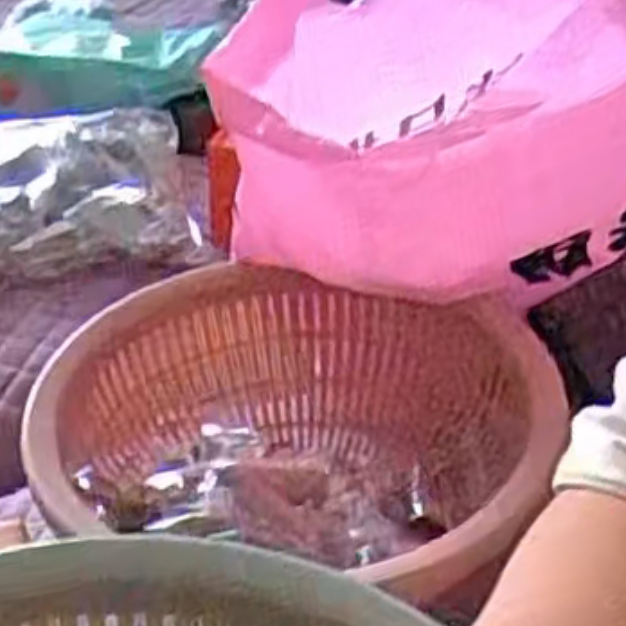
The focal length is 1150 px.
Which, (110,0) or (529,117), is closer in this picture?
(529,117)

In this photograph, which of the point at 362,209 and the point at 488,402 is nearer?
the point at 362,209

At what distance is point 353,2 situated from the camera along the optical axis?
64.2 cm

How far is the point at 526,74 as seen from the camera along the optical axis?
0.754 m

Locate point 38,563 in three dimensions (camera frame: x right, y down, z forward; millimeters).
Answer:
(-96, 88, 400)

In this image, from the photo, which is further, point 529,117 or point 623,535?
point 529,117

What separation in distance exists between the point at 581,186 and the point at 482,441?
0.175 meters

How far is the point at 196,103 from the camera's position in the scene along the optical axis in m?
1.126

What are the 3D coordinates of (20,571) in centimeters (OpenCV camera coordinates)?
(-10.1, 9.0, 39.6)

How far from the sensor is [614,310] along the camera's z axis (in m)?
0.728

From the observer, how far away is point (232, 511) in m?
0.546

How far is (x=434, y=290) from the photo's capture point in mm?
682

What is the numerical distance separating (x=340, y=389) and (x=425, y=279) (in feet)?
0.372

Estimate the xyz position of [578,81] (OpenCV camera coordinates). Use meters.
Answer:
(0.126, -0.111, 0.560)

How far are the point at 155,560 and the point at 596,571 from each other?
155 mm

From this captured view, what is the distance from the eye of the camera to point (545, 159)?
59.1 centimetres

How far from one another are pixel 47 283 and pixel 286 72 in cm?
36.8

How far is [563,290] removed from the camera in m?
0.713

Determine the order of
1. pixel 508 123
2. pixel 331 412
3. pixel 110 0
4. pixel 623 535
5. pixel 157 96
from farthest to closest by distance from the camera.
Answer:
pixel 110 0
pixel 157 96
pixel 331 412
pixel 508 123
pixel 623 535

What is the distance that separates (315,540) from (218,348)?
0.643ft

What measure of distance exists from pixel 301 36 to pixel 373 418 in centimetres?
24.6

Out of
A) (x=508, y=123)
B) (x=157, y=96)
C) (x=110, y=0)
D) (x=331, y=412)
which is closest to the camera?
(x=508, y=123)

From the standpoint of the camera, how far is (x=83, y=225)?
957mm
